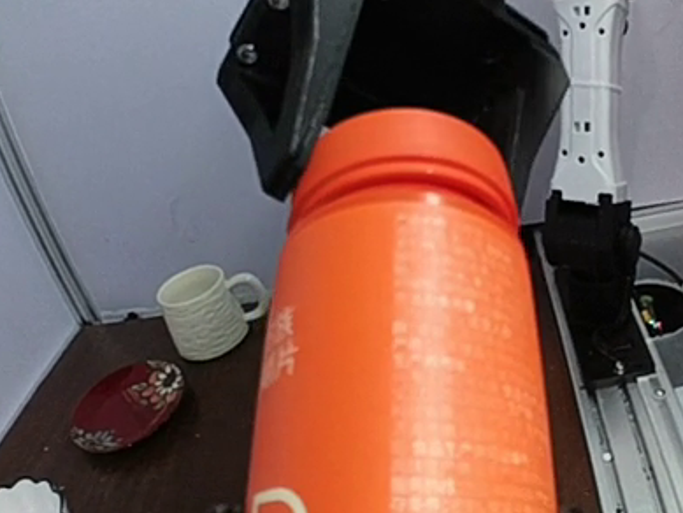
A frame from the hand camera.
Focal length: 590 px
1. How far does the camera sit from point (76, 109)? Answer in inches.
30.8 in
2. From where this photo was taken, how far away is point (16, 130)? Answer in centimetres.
81.5 cm
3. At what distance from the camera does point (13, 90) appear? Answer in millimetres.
782 mm
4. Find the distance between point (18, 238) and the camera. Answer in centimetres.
83.5 cm
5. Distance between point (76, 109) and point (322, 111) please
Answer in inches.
30.6 in
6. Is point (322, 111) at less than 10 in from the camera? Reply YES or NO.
YES
